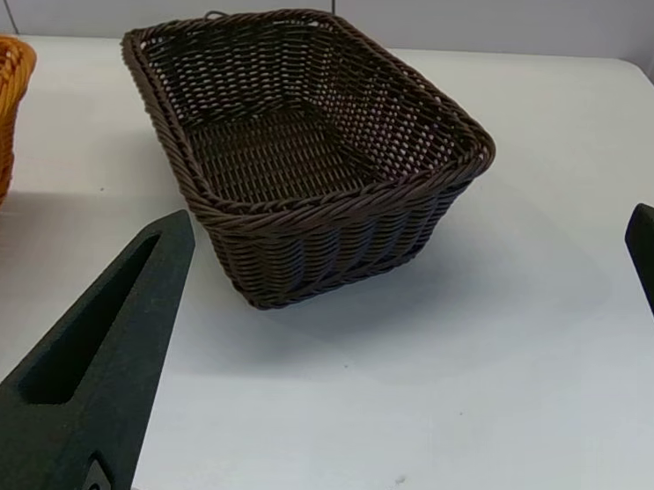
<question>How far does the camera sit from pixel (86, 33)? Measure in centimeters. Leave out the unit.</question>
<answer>82.5</answer>
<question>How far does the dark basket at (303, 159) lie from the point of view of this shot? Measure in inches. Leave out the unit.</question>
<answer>23.3</answer>
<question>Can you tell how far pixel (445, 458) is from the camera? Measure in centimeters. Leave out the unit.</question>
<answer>35.6</answer>
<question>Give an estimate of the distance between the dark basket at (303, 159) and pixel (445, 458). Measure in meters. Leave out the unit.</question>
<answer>0.340</answer>
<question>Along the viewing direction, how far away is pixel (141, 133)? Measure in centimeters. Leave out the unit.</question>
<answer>63.5</answer>
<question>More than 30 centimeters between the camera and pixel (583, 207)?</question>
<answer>yes</answer>
